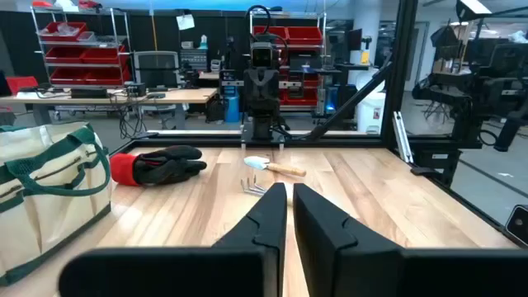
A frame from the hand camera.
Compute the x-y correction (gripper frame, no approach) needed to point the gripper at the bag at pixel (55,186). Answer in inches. 10.8 inches to the left, 3.9 inches down.
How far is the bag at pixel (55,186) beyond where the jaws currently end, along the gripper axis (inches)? ~7.8 inches.
